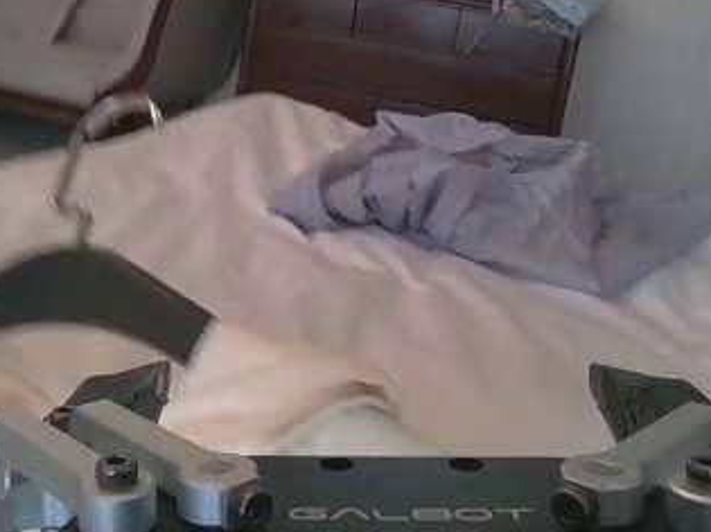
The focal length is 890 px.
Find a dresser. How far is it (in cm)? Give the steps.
Location: (339, 41)
Endpoints: (250, 29), (570, 81)
Apparent span = sqrt((570 - 250)^2 + (81 - 29)^2) = 324 px
Actual span ≈ 111.7 cm
Distance from the camera = focal length * actual span / apparent span = 890 * 111.7 / 324 = 306.8 cm
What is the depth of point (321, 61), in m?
3.093
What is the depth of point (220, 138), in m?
1.302
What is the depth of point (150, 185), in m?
1.020
